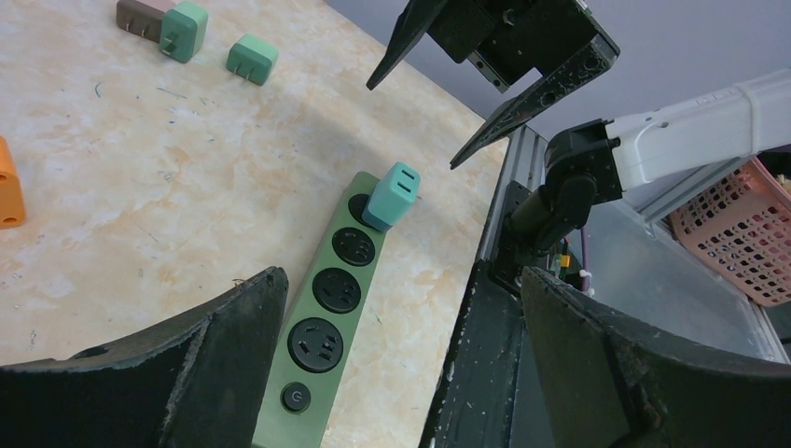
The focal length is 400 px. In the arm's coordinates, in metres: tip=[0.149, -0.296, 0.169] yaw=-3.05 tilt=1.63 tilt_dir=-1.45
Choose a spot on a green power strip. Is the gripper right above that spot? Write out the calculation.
Green power strip: pixel (320, 322)
Going straight down, the gripper lands at: (304, 397)
Error right in the picture ~ 0.002 m
Error up in the picture ~ 0.048 m
Picture right, in the arm's axes = (cos(yaw), sin(yaw)) = (cos(-3.05), sin(-3.05)) = (-0.996, -0.091)
Picture up, in the arm's axes = (-sin(yaw), cos(yaw)) = (0.091, -0.996)
Move = error right * picture right + error up * picture up = 0.002 * (-0.996, -0.091) + 0.048 * (0.091, -0.996) = (0.002, -0.048) m
New position = tip + move = (0.149, -0.296) + (0.002, -0.048) = (0.151, -0.344) m
Distance to move = sqrt(0.002**2 + (-0.048)**2) = 0.048 m
Lined up (within 0.02 m)? 0.048 >= 0.02, so no
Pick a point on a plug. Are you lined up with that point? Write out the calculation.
Plug: pixel (251, 55)
Going straight down, the gripper lands at: (304, 397)
Error right in the picture ~ -0.116 m
Error up in the picture ~ 0.322 m
Picture right, in the arm's axes = (cos(yaw), sin(yaw)) = (cos(-3.05), sin(-3.05)) = (-0.996, -0.091)
Picture up, in the arm's axes = (-sin(yaw), cos(yaw)) = (0.091, -0.996)
Move = error right * picture right + error up * picture up = -0.116 * (-0.996, -0.091) + 0.322 * (0.091, -0.996) = (0.145, -0.310) m
New position = tip + move = (0.149, -0.296) + (0.145, -0.310) = (0.294, -0.606) m
Distance to move = sqrt(0.145**2 + (-0.310)**2) = 0.342 m
Lined up (within 0.02 m)? 0.342 >= 0.02, so no
